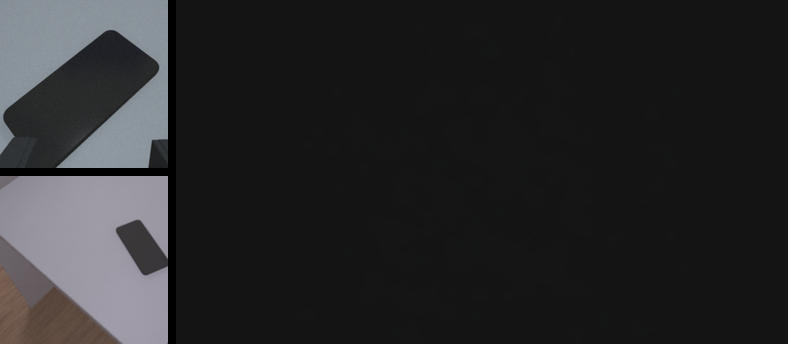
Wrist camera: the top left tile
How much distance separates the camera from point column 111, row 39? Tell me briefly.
8.7in.
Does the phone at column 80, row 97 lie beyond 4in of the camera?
Yes.
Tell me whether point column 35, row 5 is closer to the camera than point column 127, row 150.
No.
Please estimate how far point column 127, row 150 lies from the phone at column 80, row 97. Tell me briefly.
About 2.6in.
